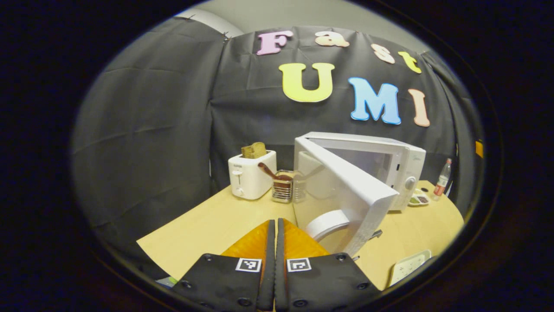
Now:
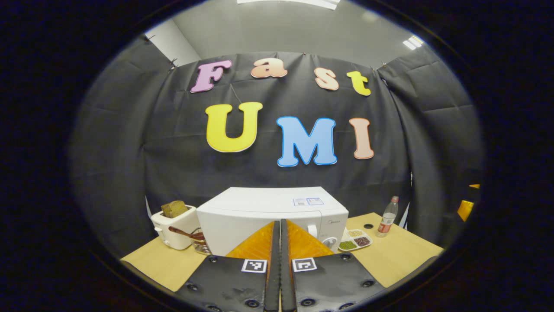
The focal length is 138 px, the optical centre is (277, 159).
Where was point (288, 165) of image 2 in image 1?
[360, 118]
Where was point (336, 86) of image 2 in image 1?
[392, 61]
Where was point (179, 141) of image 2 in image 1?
[253, 95]
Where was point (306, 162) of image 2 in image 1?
[375, 118]
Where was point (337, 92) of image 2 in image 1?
[394, 65]
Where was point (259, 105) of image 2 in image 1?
[332, 66]
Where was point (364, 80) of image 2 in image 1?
[414, 60]
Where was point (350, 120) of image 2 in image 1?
[409, 90]
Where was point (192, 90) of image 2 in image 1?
[258, 53]
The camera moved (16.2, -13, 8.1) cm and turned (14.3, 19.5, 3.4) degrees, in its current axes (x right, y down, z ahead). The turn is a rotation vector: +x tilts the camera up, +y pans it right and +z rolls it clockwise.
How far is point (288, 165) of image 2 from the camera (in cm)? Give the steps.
Same point in image 1: (360, 118)
Lens distortion: too large to triangulate
Estimated depth ≈ 79.0 cm
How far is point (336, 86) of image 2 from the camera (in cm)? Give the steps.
Same point in image 1: (392, 61)
Lens distortion: too large to triangulate
Estimated depth ≈ 81.6 cm
